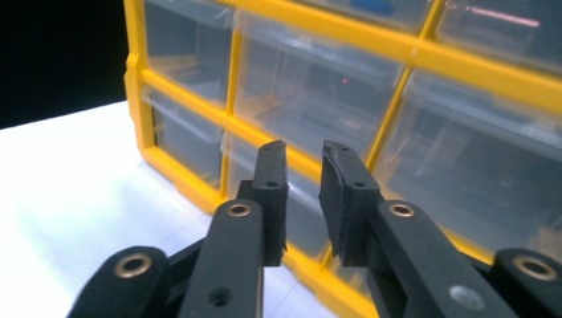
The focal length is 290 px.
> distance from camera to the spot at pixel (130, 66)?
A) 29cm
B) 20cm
A)
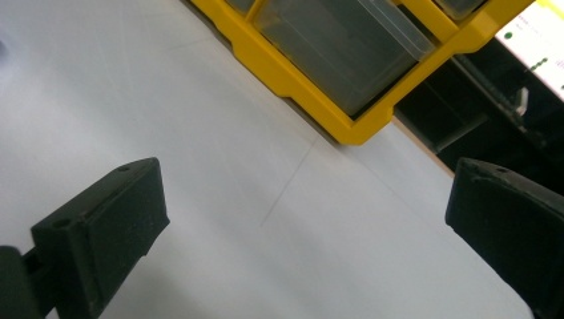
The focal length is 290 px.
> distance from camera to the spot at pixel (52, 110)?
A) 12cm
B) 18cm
A)
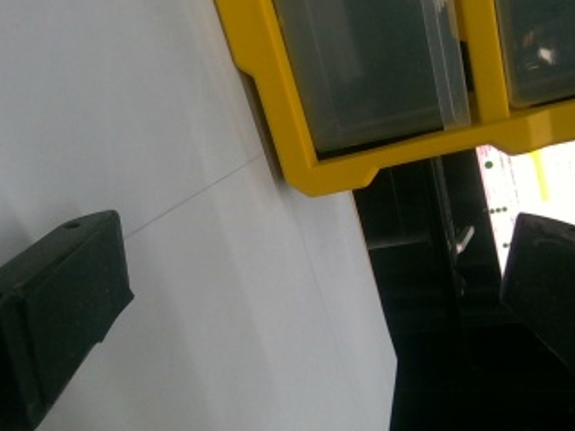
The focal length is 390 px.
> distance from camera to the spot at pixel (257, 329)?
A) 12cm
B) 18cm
B)
